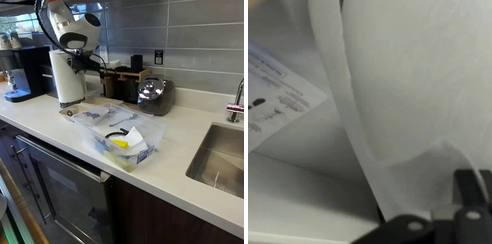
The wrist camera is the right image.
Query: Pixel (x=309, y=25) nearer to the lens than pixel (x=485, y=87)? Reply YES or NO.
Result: NO
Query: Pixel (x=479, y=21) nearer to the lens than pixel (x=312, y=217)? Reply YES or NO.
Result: YES
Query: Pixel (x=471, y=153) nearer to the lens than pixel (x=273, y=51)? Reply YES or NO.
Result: YES
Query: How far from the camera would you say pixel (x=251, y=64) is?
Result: roughly 0.364 meters
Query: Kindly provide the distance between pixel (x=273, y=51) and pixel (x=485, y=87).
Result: roughly 0.221 meters
